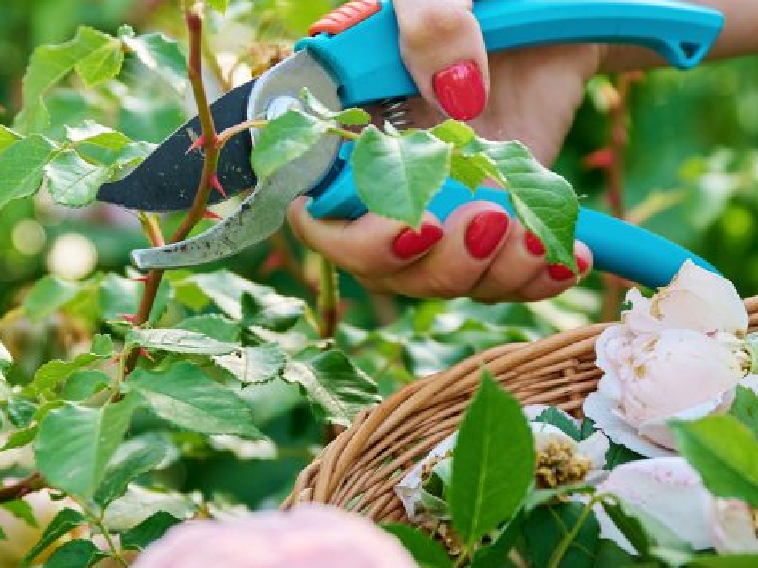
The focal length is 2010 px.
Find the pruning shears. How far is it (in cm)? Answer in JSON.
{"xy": [384, 97], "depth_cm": 68.3}
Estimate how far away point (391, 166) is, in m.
0.554
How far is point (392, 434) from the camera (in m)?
0.649
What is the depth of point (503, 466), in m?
0.545
